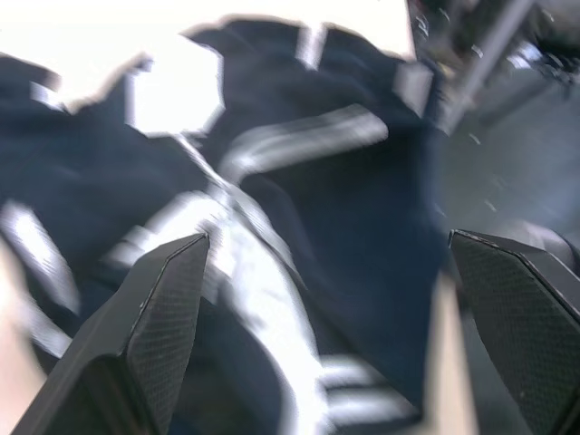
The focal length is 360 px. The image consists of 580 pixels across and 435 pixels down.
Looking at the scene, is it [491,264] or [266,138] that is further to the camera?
[266,138]

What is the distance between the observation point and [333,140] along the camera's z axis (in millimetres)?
272

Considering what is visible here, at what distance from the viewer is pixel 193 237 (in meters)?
0.096

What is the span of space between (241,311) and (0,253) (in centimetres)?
14.7

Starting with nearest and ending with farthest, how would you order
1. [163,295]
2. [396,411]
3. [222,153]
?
[163,295], [396,411], [222,153]

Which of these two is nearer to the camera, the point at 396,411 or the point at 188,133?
the point at 396,411

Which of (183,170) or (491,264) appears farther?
(183,170)

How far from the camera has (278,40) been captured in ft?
1.190

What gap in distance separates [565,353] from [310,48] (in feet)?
1.180

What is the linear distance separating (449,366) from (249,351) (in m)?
0.117

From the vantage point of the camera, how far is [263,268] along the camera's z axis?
8.14 inches

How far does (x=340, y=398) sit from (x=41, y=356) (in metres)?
0.152

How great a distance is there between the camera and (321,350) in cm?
19.1

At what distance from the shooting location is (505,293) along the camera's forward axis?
7.7cm

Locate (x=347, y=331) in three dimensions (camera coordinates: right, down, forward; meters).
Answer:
(0.032, 0.062, 0.197)

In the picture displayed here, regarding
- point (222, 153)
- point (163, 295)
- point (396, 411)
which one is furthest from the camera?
point (222, 153)

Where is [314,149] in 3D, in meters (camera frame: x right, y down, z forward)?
(0.018, -0.052, 0.266)

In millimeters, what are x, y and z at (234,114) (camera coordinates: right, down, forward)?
(-45, -84, 287)

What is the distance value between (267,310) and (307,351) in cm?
3.0

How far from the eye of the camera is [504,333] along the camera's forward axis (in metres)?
0.077

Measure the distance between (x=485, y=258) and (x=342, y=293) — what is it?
130 millimetres

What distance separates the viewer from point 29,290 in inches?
7.68

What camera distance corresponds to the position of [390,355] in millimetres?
190
